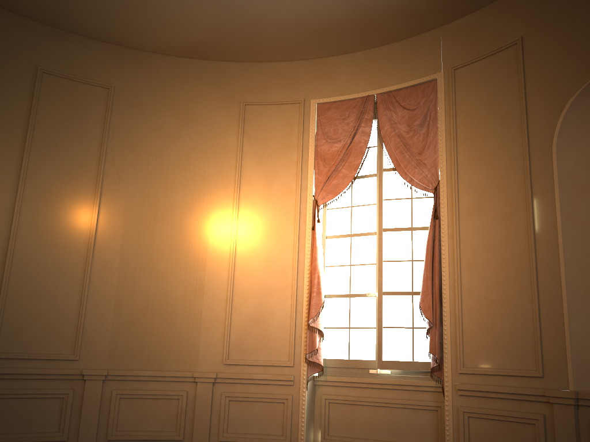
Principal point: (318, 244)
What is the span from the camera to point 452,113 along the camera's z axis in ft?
15.4

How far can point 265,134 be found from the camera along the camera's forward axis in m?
5.50

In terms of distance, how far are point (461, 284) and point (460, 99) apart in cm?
171

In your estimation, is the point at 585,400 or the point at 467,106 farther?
the point at 467,106

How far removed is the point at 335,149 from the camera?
525 centimetres

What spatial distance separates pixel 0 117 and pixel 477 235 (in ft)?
14.7

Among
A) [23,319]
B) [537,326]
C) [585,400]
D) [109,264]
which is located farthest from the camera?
[109,264]

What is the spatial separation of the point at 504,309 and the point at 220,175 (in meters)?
3.12

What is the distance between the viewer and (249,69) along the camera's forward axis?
569 centimetres

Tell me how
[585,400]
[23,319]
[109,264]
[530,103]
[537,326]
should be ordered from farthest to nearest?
1. [109,264]
2. [23,319]
3. [530,103]
4. [537,326]
5. [585,400]

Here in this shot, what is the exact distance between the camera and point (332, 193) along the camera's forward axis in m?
5.21

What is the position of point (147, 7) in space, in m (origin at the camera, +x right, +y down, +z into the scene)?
(-1.63, -2.26, 4.86)

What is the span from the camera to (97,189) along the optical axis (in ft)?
16.7

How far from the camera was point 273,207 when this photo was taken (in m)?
5.31

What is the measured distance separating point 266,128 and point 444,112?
189 cm

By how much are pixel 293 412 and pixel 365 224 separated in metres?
1.97

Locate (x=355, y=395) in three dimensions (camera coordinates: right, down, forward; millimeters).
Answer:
(350, 1442, 4889)

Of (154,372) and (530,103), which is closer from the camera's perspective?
(530,103)

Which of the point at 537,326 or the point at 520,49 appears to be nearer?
the point at 537,326

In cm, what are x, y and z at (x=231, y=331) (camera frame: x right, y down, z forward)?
(-86, 86, 506)

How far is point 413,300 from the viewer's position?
15.7 ft

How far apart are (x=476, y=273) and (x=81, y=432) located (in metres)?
3.77

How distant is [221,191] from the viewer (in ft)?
17.6
